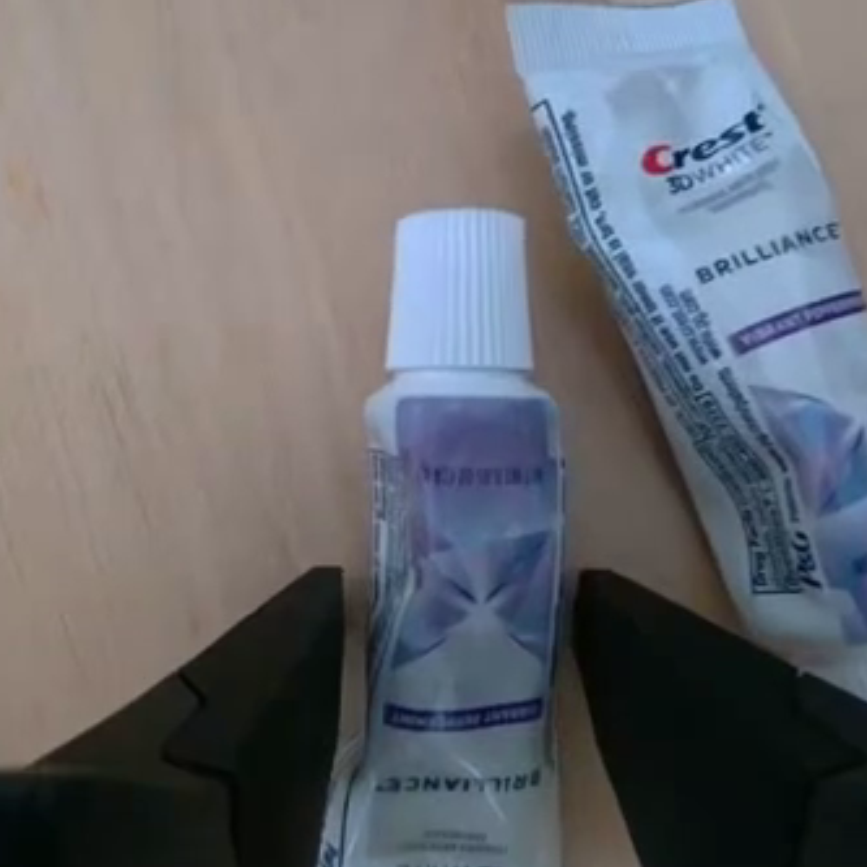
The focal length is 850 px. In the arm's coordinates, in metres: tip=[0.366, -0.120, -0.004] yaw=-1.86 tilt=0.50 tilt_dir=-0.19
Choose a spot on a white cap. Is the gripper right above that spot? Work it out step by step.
White cap: pixel (462, 329)
Spot straight below the gripper: (467, 613)
Offset right in the image ≈ -0.001 m
Offset up in the image ≈ 0.032 m
Image right, in the arm's axes = (cos(yaw), sin(yaw)) = (cos(-1.86), sin(-1.86)) = (-0.285, -0.958)
Image up, in the arm's axes = (-sin(yaw), cos(yaw)) = (0.958, -0.285)
Move = offset right * image right + offset up * image up = -0.001 * (-0.285, -0.958) + 0.032 * (0.958, -0.285) = (0.031, -0.008) m
Goal = tip + move = (0.366, -0.120) + (0.031, -0.008) = (0.397, -0.128) m
Length of the move = sqrt(0.031^2 + (-0.008)^2) = 0.032 m
Lined up (within 0.02 m)? 0.032 >= 0.02, so no
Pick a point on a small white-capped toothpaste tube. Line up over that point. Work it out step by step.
Small white-capped toothpaste tube: pixel (704, 222)
Spot straight below the gripper: (467, 613)
Offset right in the image ≈ 0.026 m
Offset up in the image ≈ 0.044 m
Image right, in the arm's axes = (cos(yaw), sin(yaw)) = (cos(-1.86), sin(-1.86)) = (-0.285, -0.958)
Image up, in the arm's axes = (-sin(yaw), cos(yaw)) = (0.958, -0.285)
Move = offset right * image right + offset up * image up = 0.026 * (-0.285, -0.958) + 0.044 * (0.958, -0.285) = (0.035, -0.037) m
Goal = tip + move = (0.366, -0.120) + (0.035, -0.037) = (0.401, -0.157) m
Length of the move = sqrt(0.035^2 + (-0.037)^2) = 0.051 m
Lined up to begin with (within 0.02 m)? 0.051 >= 0.02, so no
